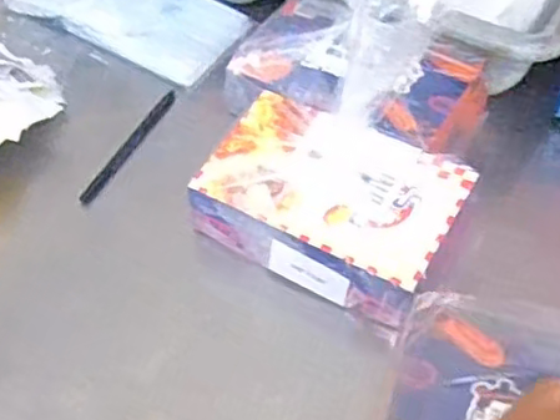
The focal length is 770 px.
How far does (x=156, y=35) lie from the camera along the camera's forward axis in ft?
2.364

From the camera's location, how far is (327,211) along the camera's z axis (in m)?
0.539

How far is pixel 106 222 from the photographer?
643 millimetres

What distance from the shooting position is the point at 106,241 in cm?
64.2

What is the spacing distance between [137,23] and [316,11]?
0.179 m

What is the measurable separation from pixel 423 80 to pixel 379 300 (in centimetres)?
18.4

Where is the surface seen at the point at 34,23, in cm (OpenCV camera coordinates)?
(-24.3, -18.6, 73.9)

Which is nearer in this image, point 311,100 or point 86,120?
point 311,100

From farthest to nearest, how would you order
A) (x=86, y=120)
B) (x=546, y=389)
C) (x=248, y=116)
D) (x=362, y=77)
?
(x=86, y=120), (x=248, y=116), (x=362, y=77), (x=546, y=389)

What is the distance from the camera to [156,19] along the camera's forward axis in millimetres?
728

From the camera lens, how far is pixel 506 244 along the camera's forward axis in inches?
29.63

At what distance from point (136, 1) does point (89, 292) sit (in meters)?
0.291

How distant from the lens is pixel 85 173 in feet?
2.121

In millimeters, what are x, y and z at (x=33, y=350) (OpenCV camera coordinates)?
(-210, 120, 636)

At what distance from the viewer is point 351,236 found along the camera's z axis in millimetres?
528

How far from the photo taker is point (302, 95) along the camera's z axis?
60.8cm

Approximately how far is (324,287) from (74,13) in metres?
0.394

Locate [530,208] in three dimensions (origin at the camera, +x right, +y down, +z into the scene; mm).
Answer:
(232, -1, 745)

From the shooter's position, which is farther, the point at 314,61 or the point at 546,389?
the point at 314,61

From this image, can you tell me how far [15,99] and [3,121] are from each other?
33 mm

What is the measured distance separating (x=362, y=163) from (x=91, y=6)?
34.6cm

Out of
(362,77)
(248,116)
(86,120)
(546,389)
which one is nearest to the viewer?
(546,389)

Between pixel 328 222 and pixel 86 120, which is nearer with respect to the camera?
pixel 328 222
